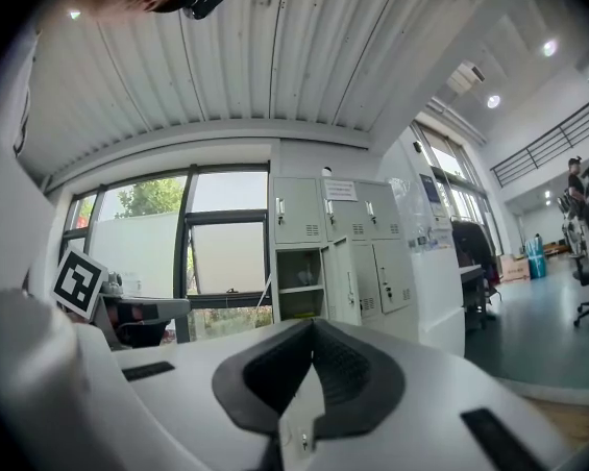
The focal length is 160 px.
| the spot at column 443, row 237 distance from viewpoint | 5 ft |
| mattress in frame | no |
| open door pixel | column 342, row 278 |
| depth to the spot at column 256, row 197 | 6 ft |
